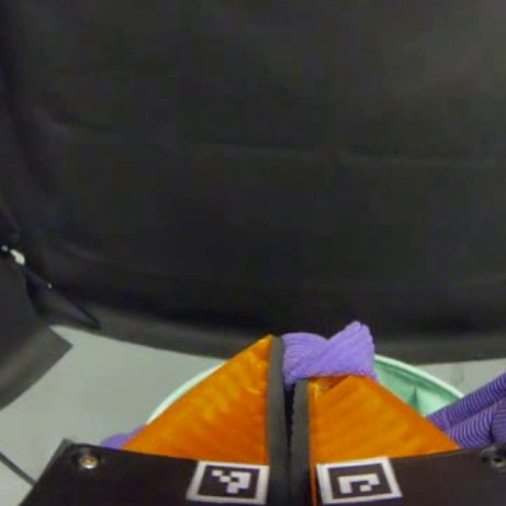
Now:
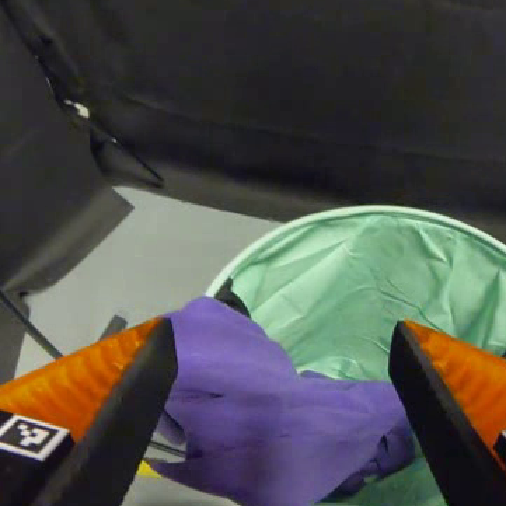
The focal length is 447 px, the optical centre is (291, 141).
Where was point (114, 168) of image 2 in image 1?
[50, 310]
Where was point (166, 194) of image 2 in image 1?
[102, 334]
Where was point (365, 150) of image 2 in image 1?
[289, 290]
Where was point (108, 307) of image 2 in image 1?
[57, 431]
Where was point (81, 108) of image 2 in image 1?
[17, 255]
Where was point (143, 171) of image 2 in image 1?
[79, 313]
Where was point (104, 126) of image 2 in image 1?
[39, 272]
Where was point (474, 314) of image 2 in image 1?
hidden
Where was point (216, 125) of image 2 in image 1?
[145, 272]
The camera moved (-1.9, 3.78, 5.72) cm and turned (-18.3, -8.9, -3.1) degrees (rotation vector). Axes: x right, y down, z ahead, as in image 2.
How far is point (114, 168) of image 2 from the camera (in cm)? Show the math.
In image 1: (50, 310)
Lens distortion: too large to triangulate
Estimated depth ≈ 101.4 cm
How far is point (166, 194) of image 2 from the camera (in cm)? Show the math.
In image 1: (102, 334)
Lens distortion: too large to triangulate
Estimated depth ≈ 105.6 cm
